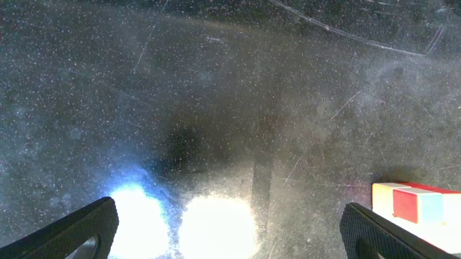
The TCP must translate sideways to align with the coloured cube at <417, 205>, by 0.152 metres right.
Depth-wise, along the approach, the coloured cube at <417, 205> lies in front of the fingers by 0.072 metres.
